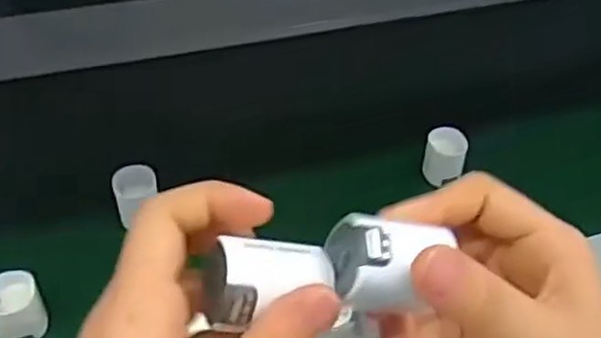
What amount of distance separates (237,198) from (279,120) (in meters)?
0.750

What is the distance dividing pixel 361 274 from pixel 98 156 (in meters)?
0.847

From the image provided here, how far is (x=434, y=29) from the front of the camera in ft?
2.906

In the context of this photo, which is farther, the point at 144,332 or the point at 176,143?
the point at 176,143

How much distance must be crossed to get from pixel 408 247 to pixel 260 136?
78.6 centimetres

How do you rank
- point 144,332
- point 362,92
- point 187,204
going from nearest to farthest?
point 144,332, point 187,204, point 362,92

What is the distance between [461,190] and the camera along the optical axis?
0.835 ft

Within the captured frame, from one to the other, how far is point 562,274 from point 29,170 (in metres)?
0.890

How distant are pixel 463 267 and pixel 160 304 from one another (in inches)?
3.58

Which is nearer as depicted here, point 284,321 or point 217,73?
point 284,321

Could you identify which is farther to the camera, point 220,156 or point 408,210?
point 220,156

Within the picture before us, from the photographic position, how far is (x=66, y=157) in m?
1.012

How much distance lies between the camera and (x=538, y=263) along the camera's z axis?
0.245 meters

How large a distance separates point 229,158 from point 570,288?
2.627 ft

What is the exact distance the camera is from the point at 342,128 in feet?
3.176

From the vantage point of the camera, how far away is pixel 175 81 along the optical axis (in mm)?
988

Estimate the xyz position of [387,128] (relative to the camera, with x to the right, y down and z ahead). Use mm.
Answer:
(117, -54, 944)

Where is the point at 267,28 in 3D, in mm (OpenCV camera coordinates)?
(-40, -171, 870)

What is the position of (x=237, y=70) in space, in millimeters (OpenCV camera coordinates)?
(-85, -135, 980)

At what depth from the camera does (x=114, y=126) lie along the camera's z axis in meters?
1.001

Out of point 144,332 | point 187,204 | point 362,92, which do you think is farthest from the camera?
point 362,92

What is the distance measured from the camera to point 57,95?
987mm

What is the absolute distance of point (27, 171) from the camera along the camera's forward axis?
39.56 inches
